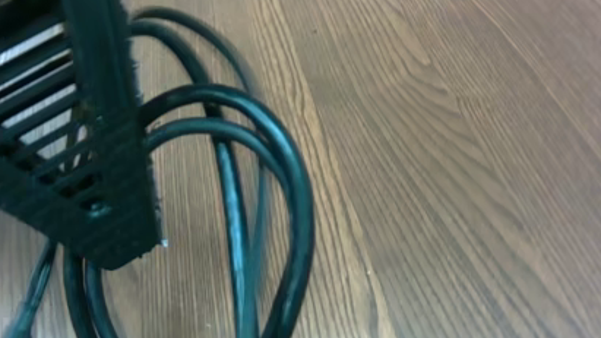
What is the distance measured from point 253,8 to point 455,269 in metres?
0.344

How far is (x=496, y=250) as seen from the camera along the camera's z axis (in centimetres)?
35.0

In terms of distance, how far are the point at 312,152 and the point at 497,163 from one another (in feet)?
0.492

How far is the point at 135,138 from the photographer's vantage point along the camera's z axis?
0.325 feet

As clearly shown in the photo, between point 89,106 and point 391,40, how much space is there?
43.8 cm

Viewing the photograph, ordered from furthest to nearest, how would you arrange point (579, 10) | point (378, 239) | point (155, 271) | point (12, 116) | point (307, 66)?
point (579, 10) → point (307, 66) → point (378, 239) → point (155, 271) → point (12, 116)

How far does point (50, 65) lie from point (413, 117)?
1.213ft

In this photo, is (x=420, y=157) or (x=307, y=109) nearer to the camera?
(x=420, y=157)

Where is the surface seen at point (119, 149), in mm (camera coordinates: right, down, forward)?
(-39, -4, 98)

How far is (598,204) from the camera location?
380 mm

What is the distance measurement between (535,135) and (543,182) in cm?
5.0

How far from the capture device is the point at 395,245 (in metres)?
0.349

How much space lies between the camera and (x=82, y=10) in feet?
0.278

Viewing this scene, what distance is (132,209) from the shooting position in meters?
0.104

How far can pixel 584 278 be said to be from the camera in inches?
13.39

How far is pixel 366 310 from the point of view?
0.316 metres

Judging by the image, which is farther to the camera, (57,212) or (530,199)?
(530,199)

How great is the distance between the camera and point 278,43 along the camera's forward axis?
1.594 ft

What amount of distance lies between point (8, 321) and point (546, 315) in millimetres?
360

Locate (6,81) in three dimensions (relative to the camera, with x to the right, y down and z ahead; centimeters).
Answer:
(-5.6, -1.7, 8.6)

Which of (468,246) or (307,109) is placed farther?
(307,109)

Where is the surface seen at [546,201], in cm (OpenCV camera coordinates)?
(18.7, 2.5, 38.0)

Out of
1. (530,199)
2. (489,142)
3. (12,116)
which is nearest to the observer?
(12,116)
